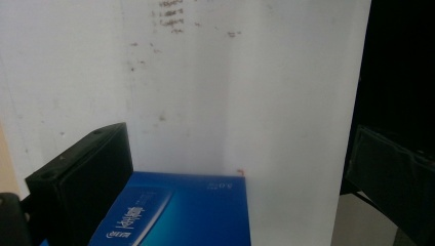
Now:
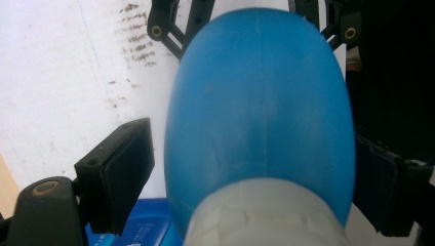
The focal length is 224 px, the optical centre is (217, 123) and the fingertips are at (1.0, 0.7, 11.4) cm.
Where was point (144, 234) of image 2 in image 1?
[145, 200]
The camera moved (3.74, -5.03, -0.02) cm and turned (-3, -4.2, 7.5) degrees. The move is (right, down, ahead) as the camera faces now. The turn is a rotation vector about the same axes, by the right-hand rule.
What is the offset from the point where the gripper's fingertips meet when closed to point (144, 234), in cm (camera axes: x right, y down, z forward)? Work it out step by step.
Match in image 1: (145, 200)
Lens distortion: small
Without the rotation = (145, 200) rotated by (3, 4.2, -7.5) degrees = (173, 193)
Shift in y = 193 - 234 = -41 px
Pixels from centre = 193 - 123 = 70 px
Depth = (focal length * move down - pixels from centre * move ahead) / shift = (224 * (-5.03) - 70 * (-0.02)) / (-41) = (-1126.72 - (-1.4)) / (-41) = -1125.32 / (-41) = 27.4 cm
Right of the camera ~ -9.1 cm
Down from the camera ~ 13.7 cm
Offset = (right, down, depth) - fingertips = (-9.1, 13.7, 27.4) - (1.0, 0.7, 11.4) = (-10.1, 13.0, 16.0) cm
If I closed now, would that point be between the fingertips? no
